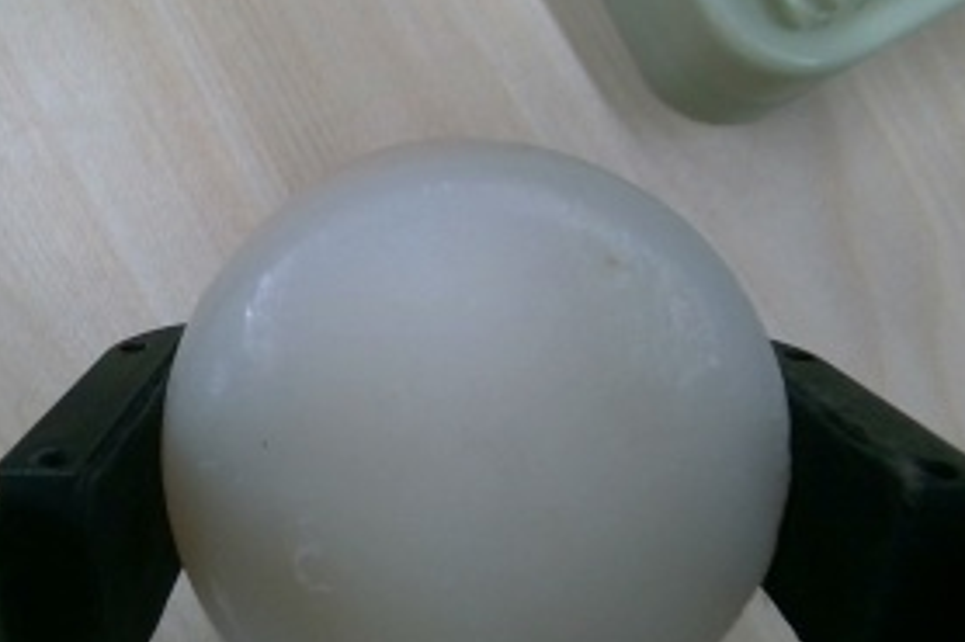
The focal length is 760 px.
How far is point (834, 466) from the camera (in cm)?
7.3
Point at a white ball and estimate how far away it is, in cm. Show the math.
Pixel: (477, 411)
Endpoints: (164, 437), (786, 437)
Span in the image = 786 − 164 = 622 px
True span ≈ 6.4 cm
Distance = focal length × true span / span in the image = 760 × 6.4 / 622 = 7.8 cm
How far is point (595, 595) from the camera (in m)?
0.074
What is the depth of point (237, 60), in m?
0.165
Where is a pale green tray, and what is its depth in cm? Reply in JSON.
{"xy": [716, 12], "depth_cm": 13.1}
